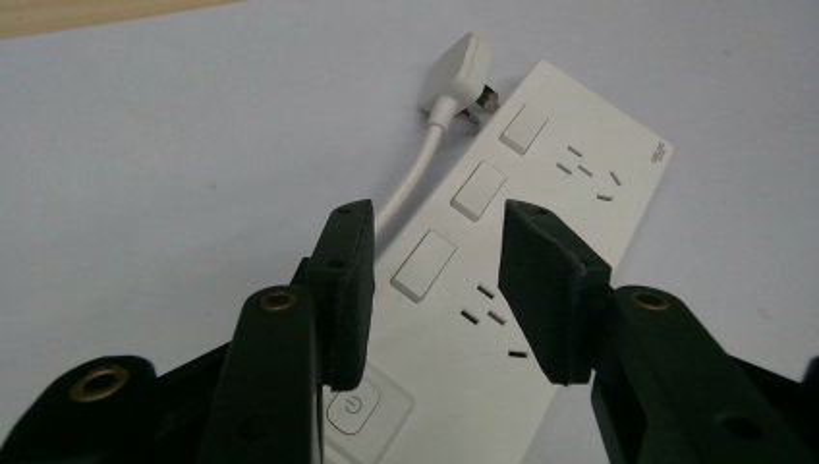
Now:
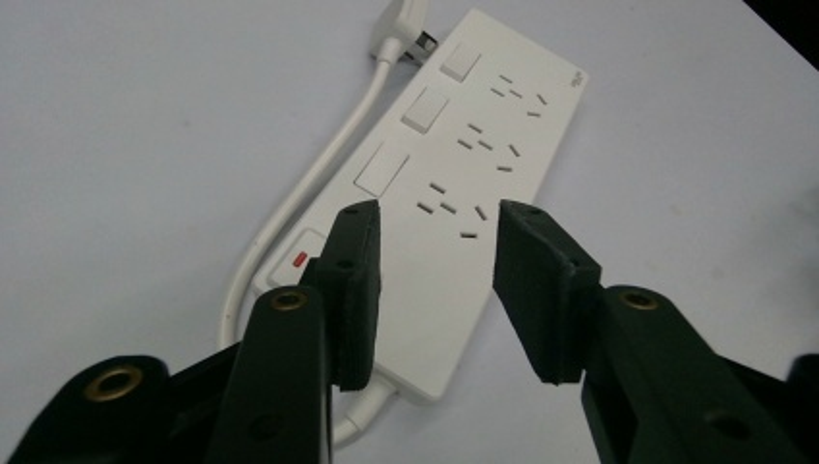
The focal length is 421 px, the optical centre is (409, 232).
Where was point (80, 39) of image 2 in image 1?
[114, 86]
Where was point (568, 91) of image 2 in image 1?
[648, 168]
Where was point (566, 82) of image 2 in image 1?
[646, 156]
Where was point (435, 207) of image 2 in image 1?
[481, 316]
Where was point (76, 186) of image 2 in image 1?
[94, 258]
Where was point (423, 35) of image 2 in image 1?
[485, 92]
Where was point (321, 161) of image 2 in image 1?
hidden
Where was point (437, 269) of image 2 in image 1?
[478, 399]
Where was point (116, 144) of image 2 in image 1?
[140, 209]
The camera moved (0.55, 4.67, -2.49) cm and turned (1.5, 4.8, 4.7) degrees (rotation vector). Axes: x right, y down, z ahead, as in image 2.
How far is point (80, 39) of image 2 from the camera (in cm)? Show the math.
Same point in image 1: (114, 86)
Lens distortion: small
Corrected for the turn = (114, 86) rotated by (-1.5, -4.8, -4.7) degrees = (49, 116)
Disparity in y = 116 - 39 = 77 px
Pixels from centre = 116 - 232 = -116 px
Depth = (focal length * move down - pixels from centre * move ahead) / disparity = (421 * 4.67 - (-116) * (-2.49)) / 77 = (1966.07 - 288.84) / 77 = 1677.23 / 77 = 21.8 cm
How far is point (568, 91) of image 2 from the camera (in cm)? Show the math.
Same point in image 1: (648, 168)
Lens distortion: small
Corrected for the turn = (648, 168) rotated by (-1.5, -4.8, -4.7) degrees = (597, 165)
Disparity in y = 165 - 91 = 74 px
Pixels from centre = 165 - 232 = -67 px
Depth = (focal length * move down - pixels from centre * move ahead) / disparity = (421 * 4.67 - (-67) * (-2.49)) / 74 = (1966.07 - 166.83) / 74 = 1799.24 / 74 = 24.3 cm
